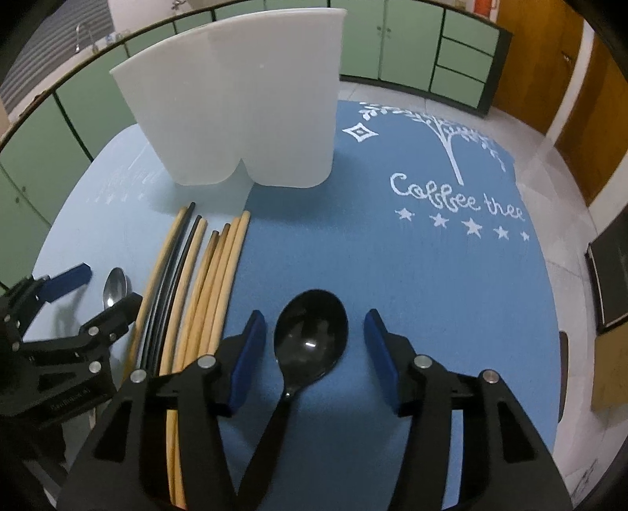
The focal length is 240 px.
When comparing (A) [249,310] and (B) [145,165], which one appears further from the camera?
(B) [145,165]

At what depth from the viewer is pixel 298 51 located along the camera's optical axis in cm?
8.0

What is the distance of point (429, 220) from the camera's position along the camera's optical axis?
152mm

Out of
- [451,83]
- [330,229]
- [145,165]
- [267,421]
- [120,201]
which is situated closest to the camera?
[267,421]

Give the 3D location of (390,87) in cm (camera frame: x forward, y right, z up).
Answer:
(134.1, 53.7, 119.9)

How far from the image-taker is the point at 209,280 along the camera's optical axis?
5.22 inches

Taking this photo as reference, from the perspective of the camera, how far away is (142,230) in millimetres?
158

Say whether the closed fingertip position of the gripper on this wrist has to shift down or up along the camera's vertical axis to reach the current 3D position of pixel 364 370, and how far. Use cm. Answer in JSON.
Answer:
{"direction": "down", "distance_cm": 2.1}

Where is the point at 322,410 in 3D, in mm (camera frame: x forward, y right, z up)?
(101, 4, -76)

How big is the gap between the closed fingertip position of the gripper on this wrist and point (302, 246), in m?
0.047

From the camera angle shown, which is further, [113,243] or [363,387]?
[113,243]

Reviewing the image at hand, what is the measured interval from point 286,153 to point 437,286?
0.404ft

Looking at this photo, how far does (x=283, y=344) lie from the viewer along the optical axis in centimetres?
11.0

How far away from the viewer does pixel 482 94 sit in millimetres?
1052

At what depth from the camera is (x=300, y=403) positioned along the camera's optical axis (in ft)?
0.338

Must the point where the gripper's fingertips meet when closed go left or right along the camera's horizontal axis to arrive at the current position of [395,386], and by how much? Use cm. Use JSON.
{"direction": "right", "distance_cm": 2.7}

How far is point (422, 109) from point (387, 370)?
5.284 ft

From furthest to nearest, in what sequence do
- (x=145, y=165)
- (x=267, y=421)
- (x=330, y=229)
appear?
(x=145, y=165) → (x=330, y=229) → (x=267, y=421)

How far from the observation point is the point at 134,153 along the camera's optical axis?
0.718ft

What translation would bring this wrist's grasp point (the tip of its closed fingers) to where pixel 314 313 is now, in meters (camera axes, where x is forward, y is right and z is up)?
(-0.013, -0.001, 0.009)

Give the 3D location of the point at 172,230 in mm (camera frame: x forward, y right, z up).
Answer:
(153, -103, 19)

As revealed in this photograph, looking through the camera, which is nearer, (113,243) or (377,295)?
(377,295)

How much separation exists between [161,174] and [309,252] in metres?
0.172

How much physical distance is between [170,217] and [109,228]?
7.9 cm

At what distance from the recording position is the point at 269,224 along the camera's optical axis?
0.154 meters

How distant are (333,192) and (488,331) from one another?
14.0cm

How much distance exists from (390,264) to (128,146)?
0.353 m
